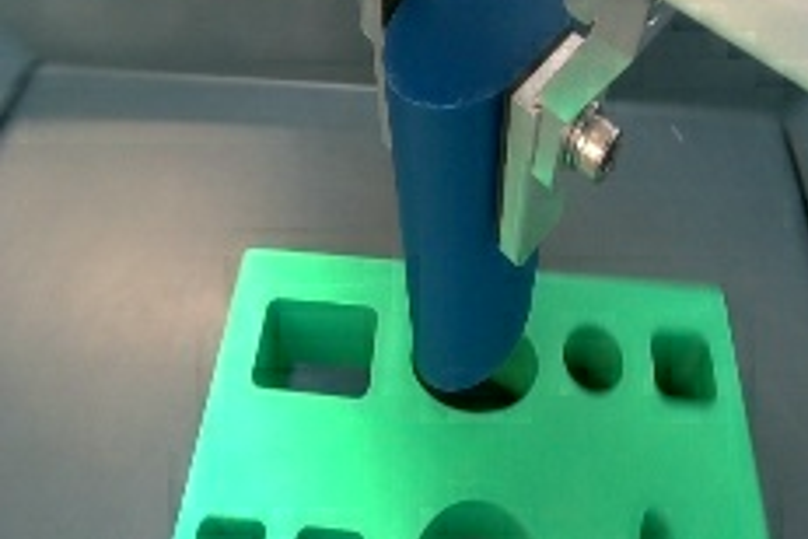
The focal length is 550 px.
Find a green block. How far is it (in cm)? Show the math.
Position in the image: (620, 495)
Edge pixels: (187, 491), (757, 491)
Size in pixels = 757 − 187 = 570 px
Real size ≈ 22.9 cm
Distance from the camera = focal length × real size ÷ size in pixels = 550 × 22.9 ÷ 570 = 22.1 cm
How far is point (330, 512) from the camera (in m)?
0.215
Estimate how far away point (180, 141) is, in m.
0.365
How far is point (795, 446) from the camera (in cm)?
27.6
